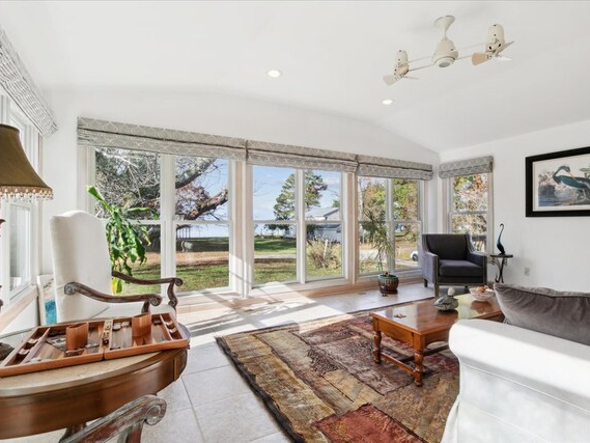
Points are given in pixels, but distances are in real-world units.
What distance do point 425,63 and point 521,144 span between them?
249 centimetres

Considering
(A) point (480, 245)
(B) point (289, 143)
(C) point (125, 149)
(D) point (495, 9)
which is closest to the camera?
(D) point (495, 9)

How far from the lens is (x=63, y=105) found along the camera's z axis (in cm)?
328

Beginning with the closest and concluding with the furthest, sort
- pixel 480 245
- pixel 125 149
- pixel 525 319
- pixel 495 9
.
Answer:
pixel 525 319 → pixel 495 9 → pixel 125 149 → pixel 480 245

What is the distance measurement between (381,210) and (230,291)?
2.93 metres

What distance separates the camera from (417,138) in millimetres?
5429

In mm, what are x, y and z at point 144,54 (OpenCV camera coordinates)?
(-1336, -1489, 2856)

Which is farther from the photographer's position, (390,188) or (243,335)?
(390,188)

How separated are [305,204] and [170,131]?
208 centimetres

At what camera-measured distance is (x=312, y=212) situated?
15.9 feet

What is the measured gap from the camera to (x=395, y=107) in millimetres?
4463

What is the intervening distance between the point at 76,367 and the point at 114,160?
321cm

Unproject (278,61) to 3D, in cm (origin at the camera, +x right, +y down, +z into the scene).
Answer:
(-16, -161, 318)

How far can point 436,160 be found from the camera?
5.82 metres

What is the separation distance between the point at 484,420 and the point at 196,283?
3.44 m

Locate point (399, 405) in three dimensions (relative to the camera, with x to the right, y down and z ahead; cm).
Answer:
(63, 110, 187)

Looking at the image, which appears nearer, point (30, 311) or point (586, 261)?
point (30, 311)

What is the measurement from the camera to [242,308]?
4.00 metres

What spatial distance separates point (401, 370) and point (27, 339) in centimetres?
222

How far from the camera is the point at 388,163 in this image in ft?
17.2

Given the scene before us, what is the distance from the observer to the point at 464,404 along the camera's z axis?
4.49 feet

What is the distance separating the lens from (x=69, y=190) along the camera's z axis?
3.28 metres

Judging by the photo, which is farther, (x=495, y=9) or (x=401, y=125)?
(x=401, y=125)
